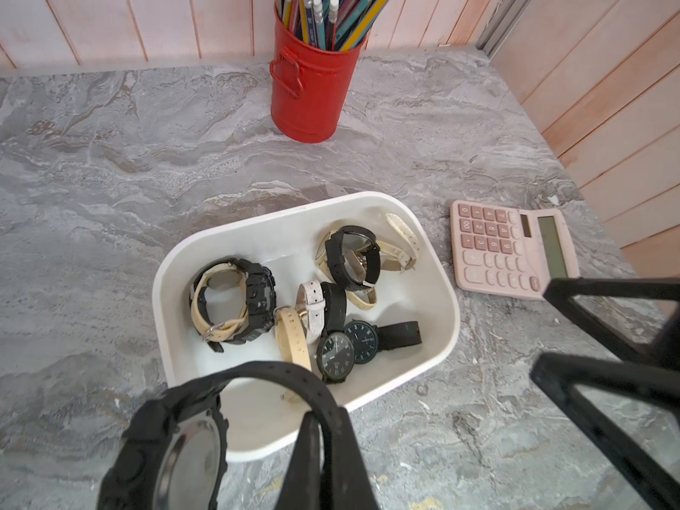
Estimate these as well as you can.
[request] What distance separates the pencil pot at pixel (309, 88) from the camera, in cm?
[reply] 29.5
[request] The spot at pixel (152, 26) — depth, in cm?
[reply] 35.0
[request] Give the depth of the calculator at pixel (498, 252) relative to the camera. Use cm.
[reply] 36.3
